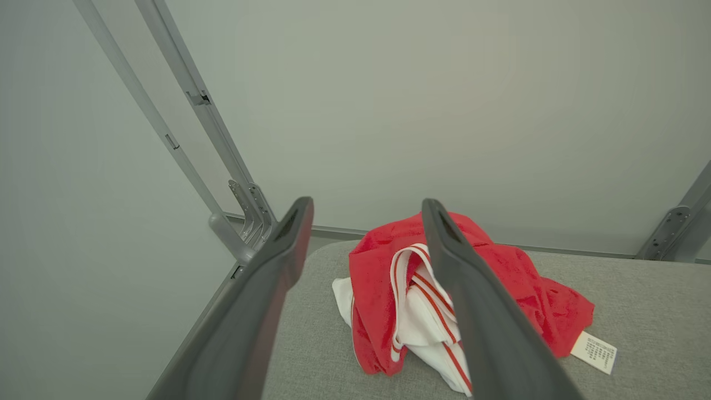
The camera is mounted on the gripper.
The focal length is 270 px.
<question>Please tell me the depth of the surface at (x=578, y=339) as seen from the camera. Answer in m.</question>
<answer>Its depth is about 0.239 m.</answer>
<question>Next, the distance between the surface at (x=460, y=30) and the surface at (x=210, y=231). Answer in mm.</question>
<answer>677 mm or so.</answer>
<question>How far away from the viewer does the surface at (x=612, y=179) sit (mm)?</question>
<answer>That's 478 mm.</answer>
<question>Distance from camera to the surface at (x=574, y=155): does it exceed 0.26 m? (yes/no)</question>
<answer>yes</answer>
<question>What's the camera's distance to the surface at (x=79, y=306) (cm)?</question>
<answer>Looks like 41.7 cm.</answer>
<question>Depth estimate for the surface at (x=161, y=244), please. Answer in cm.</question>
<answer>The surface at (x=161, y=244) sits about 55.0 cm away.</answer>
